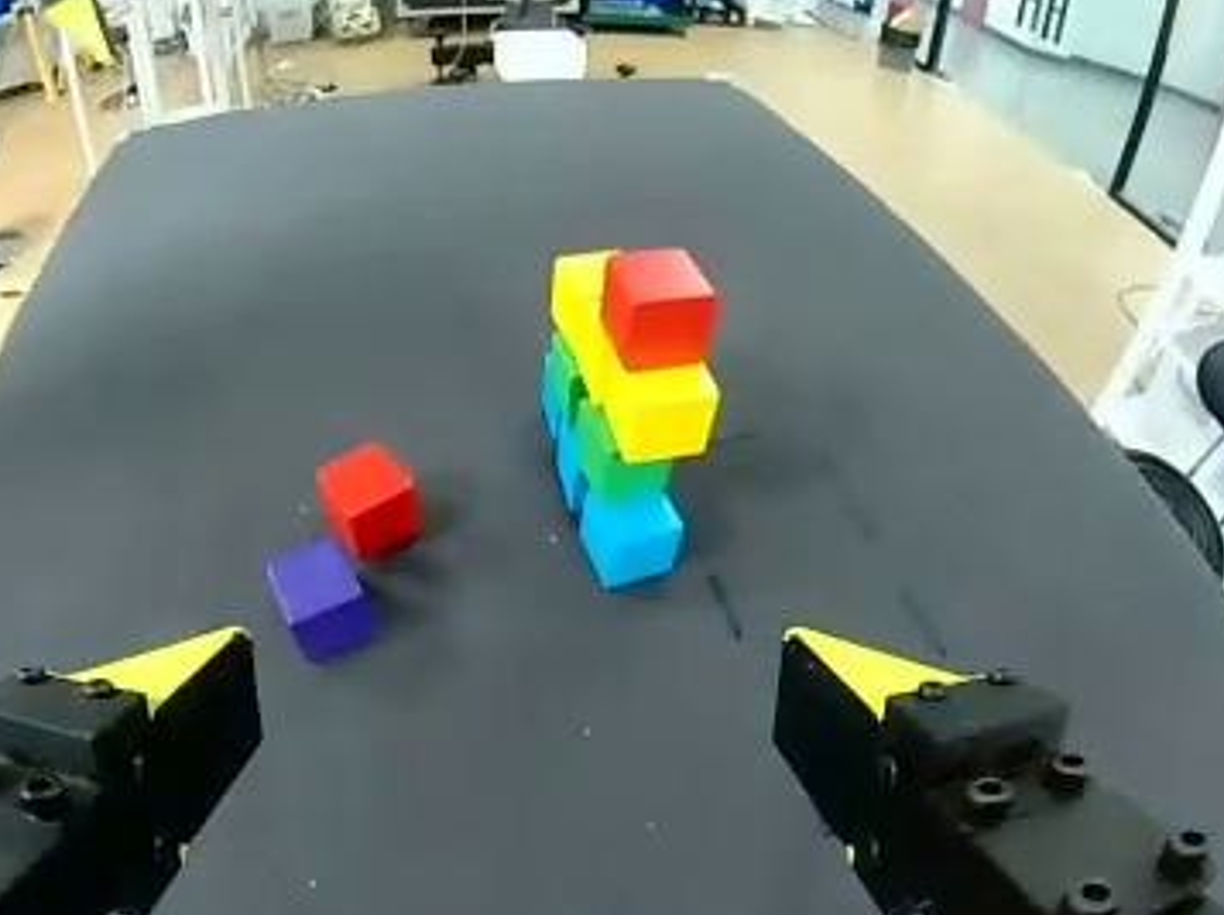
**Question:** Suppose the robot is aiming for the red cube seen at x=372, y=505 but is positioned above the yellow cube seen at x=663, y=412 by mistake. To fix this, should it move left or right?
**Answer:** left

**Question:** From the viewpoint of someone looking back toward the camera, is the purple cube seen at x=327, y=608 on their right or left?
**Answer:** right

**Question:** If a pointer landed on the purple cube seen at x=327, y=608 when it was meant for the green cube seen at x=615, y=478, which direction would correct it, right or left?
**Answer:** right

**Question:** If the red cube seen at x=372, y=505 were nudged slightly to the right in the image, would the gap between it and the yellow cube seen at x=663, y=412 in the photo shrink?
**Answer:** yes

